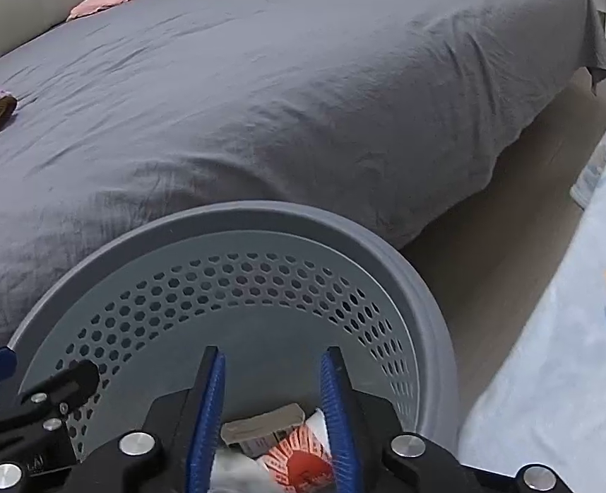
Of pixel (52, 249) and pixel (561, 127), the more distant from the viewpoint is pixel (561, 127).
Of pixel (422, 41) and pixel (297, 293), the more distant from the viewpoint is pixel (422, 41).
Of pixel (513, 155) and pixel (601, 360), the more distant from the viewpoint is pixel (513, 155).
